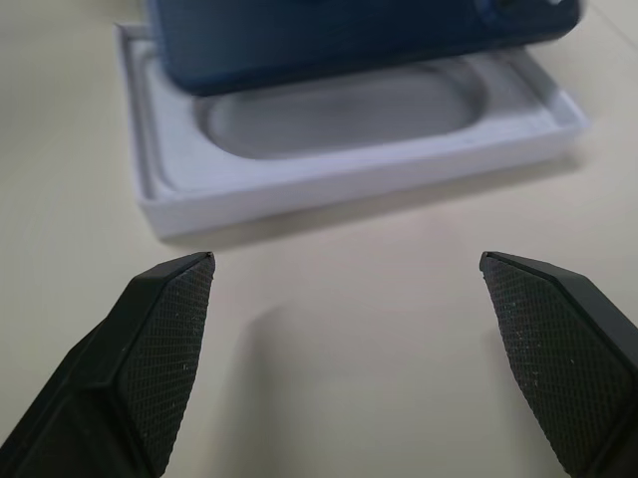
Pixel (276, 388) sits 114 mm from the camera.
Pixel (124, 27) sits 177 mm from the camera.
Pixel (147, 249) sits 134 mm from the camera.
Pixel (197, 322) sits 90 mm from the camera.
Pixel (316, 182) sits 145 mm from the camera.
